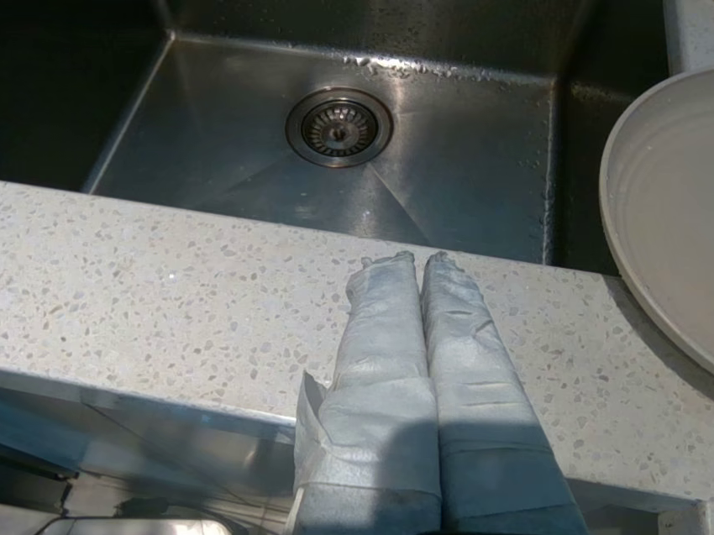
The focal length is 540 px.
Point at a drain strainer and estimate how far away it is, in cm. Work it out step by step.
Location: (340, 120)
Endpoints: (286, 127), (391, 127)
Apparent size = 391 − 286 = 105 px
Real size ≈ 11.2 cm
Distance = focal length × real size ÷ apparent size = 540 × 11.2 ÷ 105 = 57.6 cm
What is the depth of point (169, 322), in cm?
25.1
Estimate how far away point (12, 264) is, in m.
0.269
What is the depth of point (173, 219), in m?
0.278
